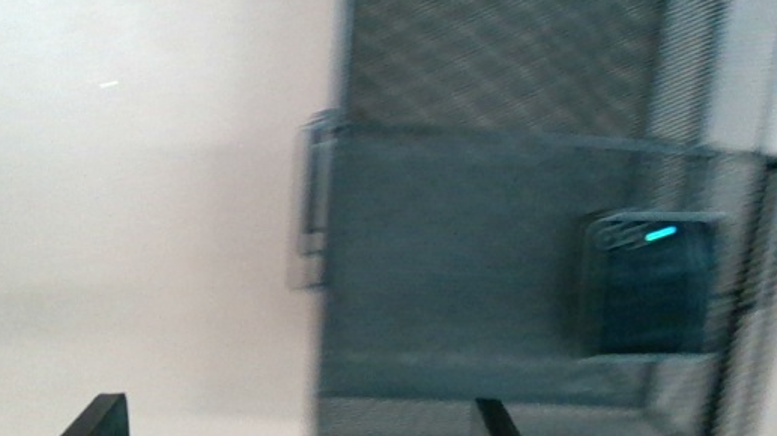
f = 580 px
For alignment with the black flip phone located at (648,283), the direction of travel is right.
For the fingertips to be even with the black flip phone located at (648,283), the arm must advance 14.7 cm.
